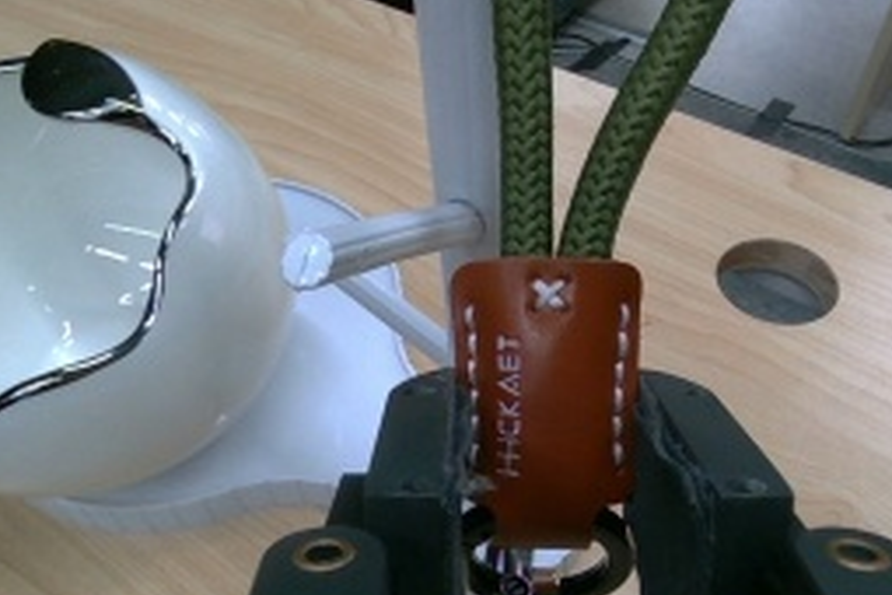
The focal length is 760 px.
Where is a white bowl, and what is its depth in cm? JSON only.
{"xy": [57, 295], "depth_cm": 27.4}
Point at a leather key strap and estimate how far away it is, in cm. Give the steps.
Pixel: (543, 313)
Edge pixels: (545, 260), (545, 544)
Size in the image = 544 - 260 = 284 px
Actual size ~ 3.5 cm
Depth = focal length * actual size / size in the image = 760 * 3.5 / 284 = 9.4 cm
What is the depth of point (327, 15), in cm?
45.0
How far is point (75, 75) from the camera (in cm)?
20.2
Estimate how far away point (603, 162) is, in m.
0.10
